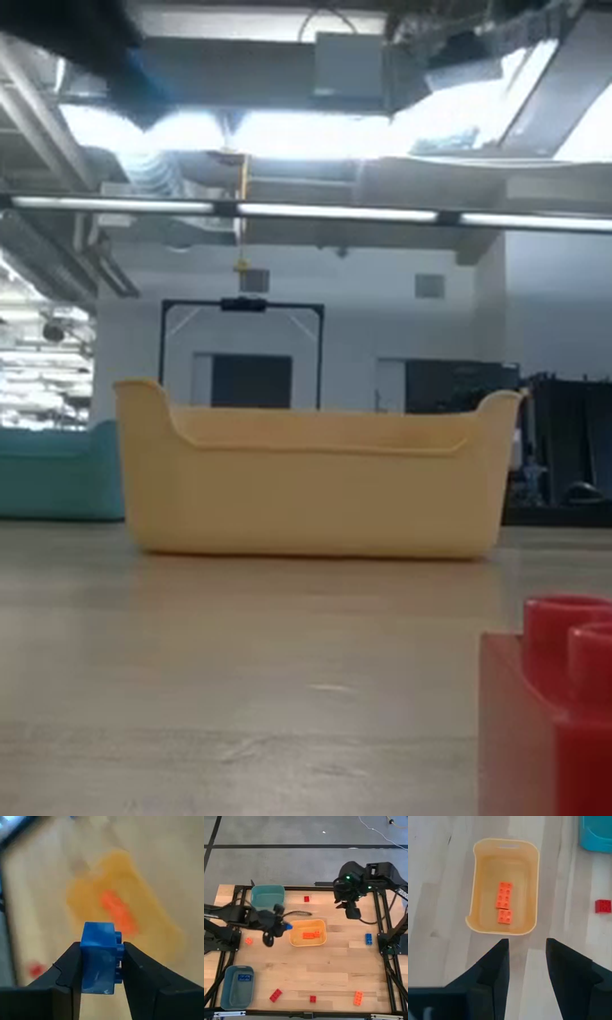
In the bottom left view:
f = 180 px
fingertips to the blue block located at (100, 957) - 15 mm
